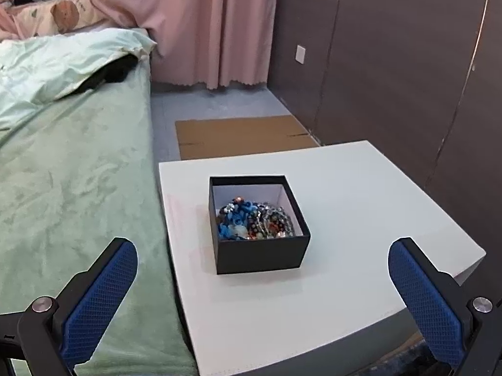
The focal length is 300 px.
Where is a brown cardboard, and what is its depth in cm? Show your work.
Position in the image: (243, 135)
Edges: (177, 140), (306, 130)
Apparent size = √((306 − 177)² + (140 − 130)²) = 129 px
Actual size ≈ 68.7 cm
Depth = focal length × actual size ÷ apparent size = 300 × 68.7 ÷ 129 = 159.8 cm
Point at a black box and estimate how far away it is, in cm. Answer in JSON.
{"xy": [235, 256], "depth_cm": 31.9}
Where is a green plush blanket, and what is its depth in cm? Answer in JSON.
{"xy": [36, 177], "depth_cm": 41.9}
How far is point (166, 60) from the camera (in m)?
1.728
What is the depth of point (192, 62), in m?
1.810
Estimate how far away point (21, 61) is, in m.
0.849
